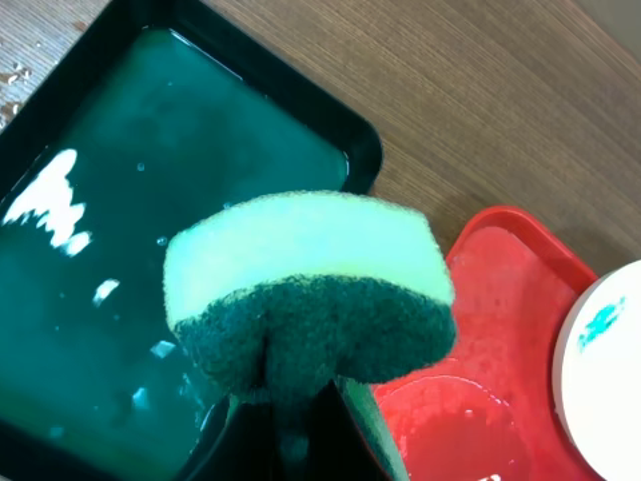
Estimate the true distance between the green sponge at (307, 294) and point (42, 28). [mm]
approx. 293 millimeters
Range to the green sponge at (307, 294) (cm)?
approx. 7 centimeters
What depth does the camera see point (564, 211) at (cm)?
approx. 39 centimeters
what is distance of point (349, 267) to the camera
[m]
approx. 0.08 meters
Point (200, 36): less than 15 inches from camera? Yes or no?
yes
